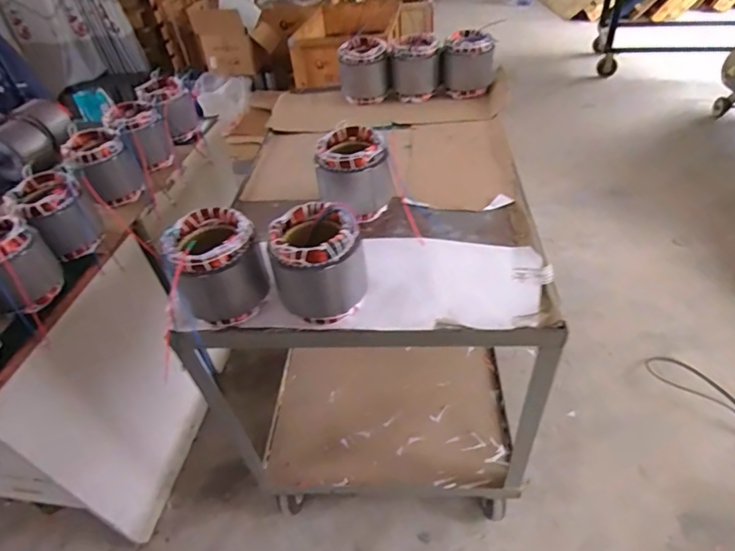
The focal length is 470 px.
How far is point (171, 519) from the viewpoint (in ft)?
4.724

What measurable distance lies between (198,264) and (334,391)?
885mm

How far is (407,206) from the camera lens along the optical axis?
3.390ft

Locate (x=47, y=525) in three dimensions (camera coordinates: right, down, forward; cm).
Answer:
(-98.9, 77.5, 144.3)

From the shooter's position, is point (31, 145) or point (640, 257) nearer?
point (31, 145)

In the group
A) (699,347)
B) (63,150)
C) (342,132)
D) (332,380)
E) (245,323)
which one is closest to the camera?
(245,323)

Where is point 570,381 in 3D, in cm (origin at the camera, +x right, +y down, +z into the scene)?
(73.2, 38.3, 168.5)

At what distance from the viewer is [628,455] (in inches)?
56.09

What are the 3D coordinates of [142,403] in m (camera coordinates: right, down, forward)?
(-0.635, 0.362, 1.319)

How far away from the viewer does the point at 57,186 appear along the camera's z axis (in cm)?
109.9

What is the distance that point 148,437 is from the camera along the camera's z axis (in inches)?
52.28

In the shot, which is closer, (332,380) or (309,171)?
(309,171)

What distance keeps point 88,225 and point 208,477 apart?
903 mm

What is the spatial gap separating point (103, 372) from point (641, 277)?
2143 mm

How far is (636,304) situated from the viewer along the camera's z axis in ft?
6.400

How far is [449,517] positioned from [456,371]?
424mm

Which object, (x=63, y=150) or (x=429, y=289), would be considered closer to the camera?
(x=429, y=289)

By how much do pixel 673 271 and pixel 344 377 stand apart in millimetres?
1664

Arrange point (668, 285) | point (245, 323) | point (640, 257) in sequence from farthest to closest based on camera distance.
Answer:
point (640, 257)
point (668, 285)
point (245, 323)

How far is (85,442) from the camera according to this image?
1.222 meters

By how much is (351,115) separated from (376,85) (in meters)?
0.128

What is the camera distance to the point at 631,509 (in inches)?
52.39

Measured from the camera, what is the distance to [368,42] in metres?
1.550
